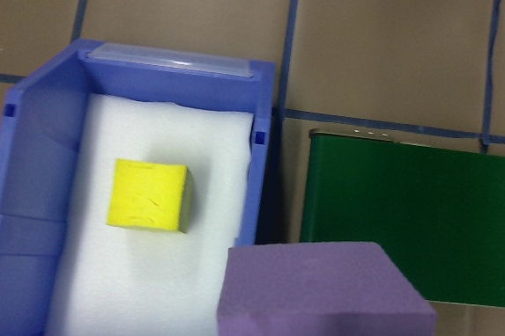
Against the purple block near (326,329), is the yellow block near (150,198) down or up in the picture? Up
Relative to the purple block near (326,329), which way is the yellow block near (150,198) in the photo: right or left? Left
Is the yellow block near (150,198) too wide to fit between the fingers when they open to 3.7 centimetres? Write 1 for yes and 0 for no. 1
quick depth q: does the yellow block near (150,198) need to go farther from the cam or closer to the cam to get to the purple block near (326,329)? Closer
